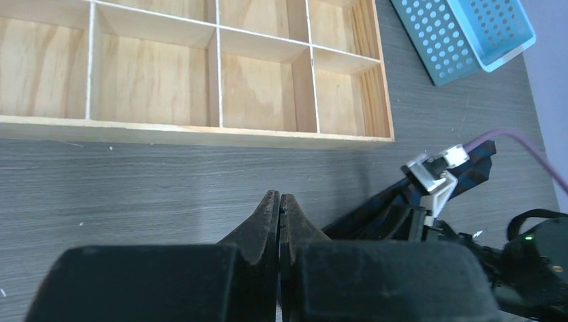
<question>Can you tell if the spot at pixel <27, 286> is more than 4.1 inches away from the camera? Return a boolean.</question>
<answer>true</answer>
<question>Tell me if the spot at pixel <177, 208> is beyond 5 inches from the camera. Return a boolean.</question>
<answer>true</answer>
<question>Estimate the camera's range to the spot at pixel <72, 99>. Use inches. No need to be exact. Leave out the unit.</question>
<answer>11</answer>
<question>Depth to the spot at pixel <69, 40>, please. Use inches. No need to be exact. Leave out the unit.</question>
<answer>11</answer>
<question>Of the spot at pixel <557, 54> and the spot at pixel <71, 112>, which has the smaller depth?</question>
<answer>spot at pixel <71, 112></answer>
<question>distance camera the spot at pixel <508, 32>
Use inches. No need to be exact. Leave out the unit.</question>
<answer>21</answer>
